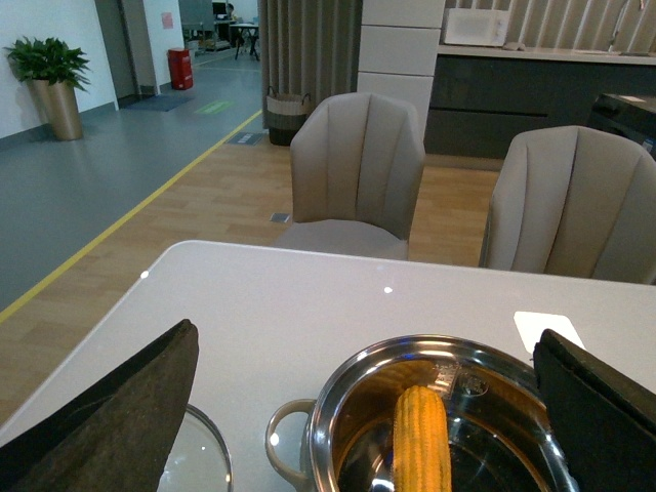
Question: Estimate depth: pixel (x=592, y=176). Write numbers in words.
Answer: Forty inches.

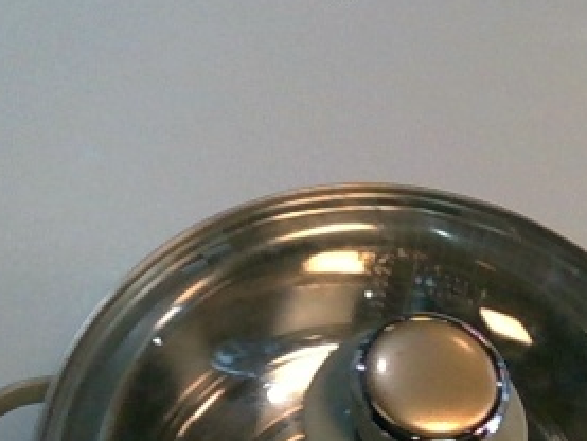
Question: Estimate depth: pixel (x=107, y=338). Write numbers in words.
Answer: Twelve inches.

